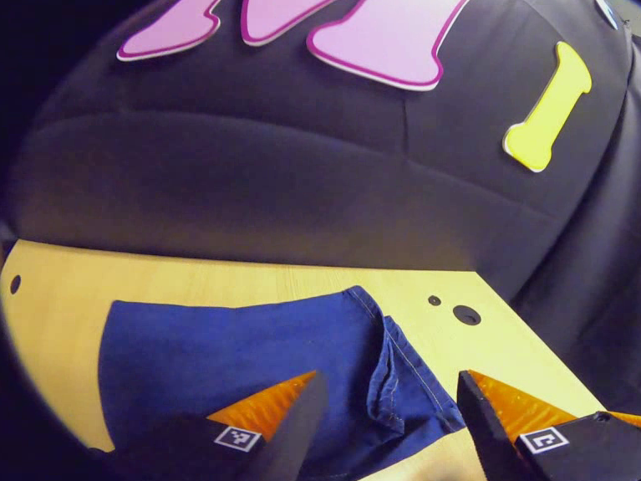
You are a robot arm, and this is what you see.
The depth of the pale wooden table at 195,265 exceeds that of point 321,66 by 164 millimeters.
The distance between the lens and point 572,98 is 236 millimeters.
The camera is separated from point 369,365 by 262 millimeters.
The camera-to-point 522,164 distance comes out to 332 millimeters.
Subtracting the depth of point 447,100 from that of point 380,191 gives 90 millimeters.
